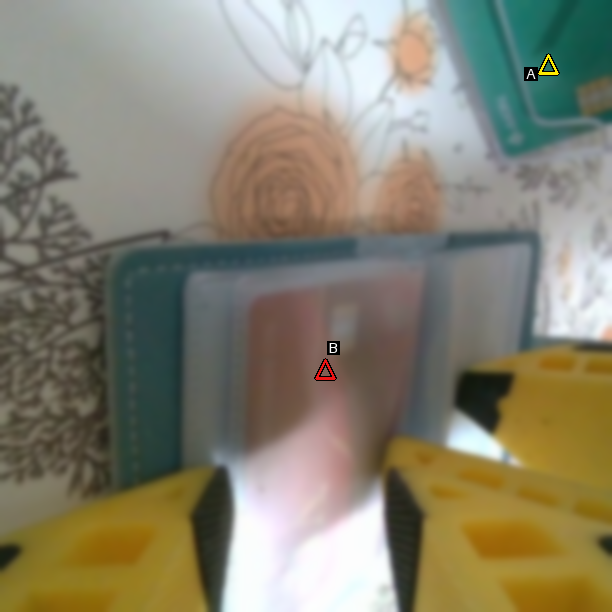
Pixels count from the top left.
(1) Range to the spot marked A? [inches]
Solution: 5.1 inches
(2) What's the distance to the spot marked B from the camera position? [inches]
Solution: 4.1 inches
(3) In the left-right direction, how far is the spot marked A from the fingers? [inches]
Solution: 2.5 inches to the right
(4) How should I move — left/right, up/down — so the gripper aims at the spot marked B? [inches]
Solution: 0.1 inches to the right / 0.6 inches up
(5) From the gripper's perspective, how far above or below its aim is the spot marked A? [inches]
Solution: 2.9 inches up
